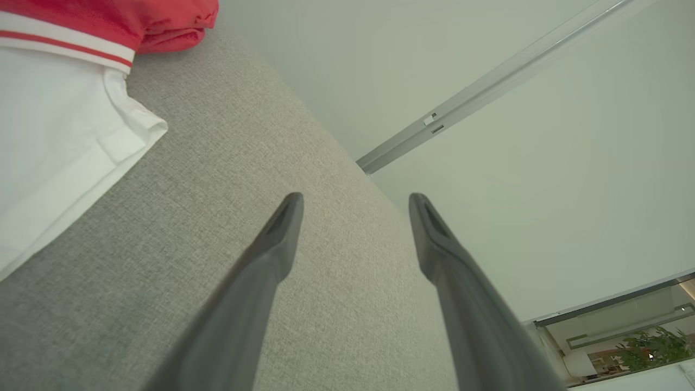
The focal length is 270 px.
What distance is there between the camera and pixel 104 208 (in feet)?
0.461

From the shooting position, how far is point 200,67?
25.2 cm

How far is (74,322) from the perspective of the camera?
0.373 ft

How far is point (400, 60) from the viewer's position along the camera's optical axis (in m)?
0.633

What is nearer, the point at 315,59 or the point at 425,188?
the point at 315,59

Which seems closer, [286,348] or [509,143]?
[286,348]

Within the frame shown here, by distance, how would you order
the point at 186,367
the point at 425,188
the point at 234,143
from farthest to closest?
1. the point at 425,188
2. the point at 234,143
3. the point at 186,367

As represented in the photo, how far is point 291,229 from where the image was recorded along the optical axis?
8.9 cm

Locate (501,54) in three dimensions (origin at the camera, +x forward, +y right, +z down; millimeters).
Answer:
(601, 358, -310)

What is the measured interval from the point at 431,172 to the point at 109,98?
75.8cm

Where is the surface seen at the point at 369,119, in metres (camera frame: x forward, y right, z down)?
(0.723, 0.063, -0.186)

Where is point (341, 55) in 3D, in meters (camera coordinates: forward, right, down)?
(0.643, -0.011, -0.322)

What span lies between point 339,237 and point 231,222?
0.412 ft

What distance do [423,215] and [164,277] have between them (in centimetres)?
14.8

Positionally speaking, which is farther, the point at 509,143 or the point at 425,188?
the point at 425,188

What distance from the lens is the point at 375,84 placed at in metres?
0.671

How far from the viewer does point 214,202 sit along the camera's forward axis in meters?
0.194

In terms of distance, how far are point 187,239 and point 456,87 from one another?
2.215 ft

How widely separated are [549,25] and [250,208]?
729 millimetres

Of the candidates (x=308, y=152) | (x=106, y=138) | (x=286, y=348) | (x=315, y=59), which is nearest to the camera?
(x=106, y=138)

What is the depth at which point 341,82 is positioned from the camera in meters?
0.677

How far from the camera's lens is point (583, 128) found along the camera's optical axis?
2.194 feet

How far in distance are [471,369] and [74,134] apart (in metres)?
0.209
